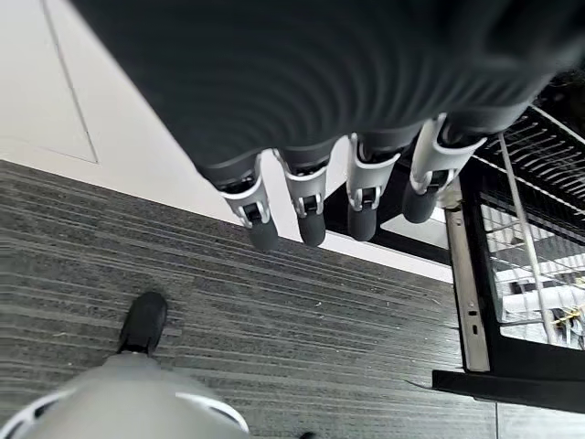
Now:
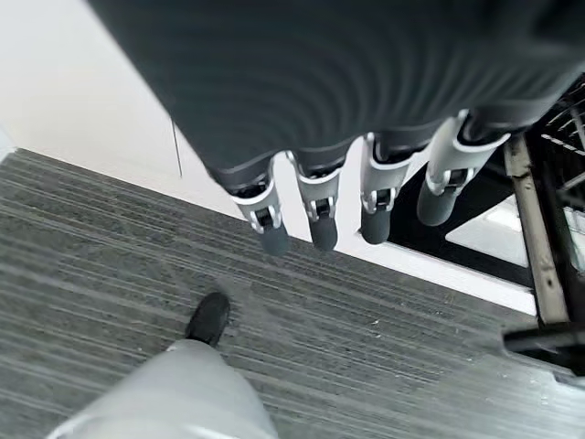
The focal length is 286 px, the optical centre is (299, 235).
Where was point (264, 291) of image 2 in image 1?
[208, 285]
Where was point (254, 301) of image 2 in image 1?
[197, 297]
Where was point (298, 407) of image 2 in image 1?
[247, 394]
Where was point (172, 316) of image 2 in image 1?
[103, 324]
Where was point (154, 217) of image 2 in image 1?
[68, 209]
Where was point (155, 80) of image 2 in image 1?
on the gripper
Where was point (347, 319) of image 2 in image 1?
[293, 305]
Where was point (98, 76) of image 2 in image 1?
out of view
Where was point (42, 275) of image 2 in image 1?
out of view
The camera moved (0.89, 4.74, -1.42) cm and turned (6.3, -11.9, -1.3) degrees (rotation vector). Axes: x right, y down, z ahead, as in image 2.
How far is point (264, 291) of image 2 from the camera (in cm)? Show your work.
Same point in image 1: (208, 285)
Lens distortion: small
Corrected for the turn = (208, 285) rotated by (-6.3, 11.9, 1.3) degrees = (267, 314)
Parallax in y = 314 - 291 = 23 px
Pixels from centre = 314 - 235 = 79 px
Depth = (focal length · move down - pixels from centre · move ahead) / parallax = (286 · 4.74 - 79 · (-1.42)) / 23 = (1355.64 - (-112.18)) / 23 = 1467.82 / 23 = 63.8 cm
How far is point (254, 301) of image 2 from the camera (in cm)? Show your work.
Same point in image 1: (197, 297)
Lens distortion: small
Corrected for the turn = (197, 297) rotated by (-6.3, 11.9, 1.3) degrees = (257, 325)
Parallax in y = 325 - 301 = 24 px
Pixels from centre = 325 - 235 = 90 px
Depth = (focal length · move down - pixels from centre · move ahead) / parallax = (286 · 4.74 - 90 · (-1.42)) / 24 = (1355.64 - (-127.8)) / 24 = 1483.44 / 24 = 61.8 cm
